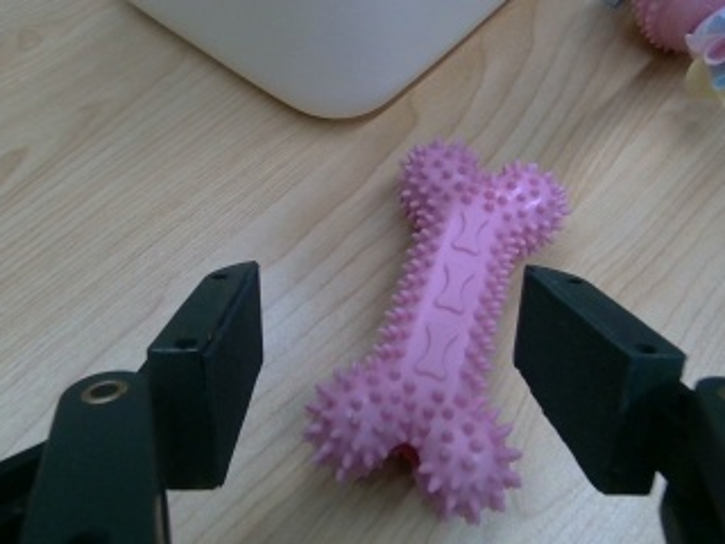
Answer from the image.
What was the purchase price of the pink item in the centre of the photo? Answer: The photo cannot show that.
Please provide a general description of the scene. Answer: A pink, spiky, bone-shaped object lies on a light wood-grain surface between two dark gripper fingers. Part of a smooth white object with a rounded corner is visible at the top. Another pink, spiky object with pale coloured pieces beside it is partly visible in the upper right corner.
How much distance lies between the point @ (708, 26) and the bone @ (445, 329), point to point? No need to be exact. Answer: 16 cm
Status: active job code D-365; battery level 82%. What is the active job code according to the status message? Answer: D-365
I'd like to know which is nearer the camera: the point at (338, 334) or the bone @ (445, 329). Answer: the bone @ (445, 329)
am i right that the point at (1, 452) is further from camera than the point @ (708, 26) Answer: no
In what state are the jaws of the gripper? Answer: The jaws of the gripper are open.
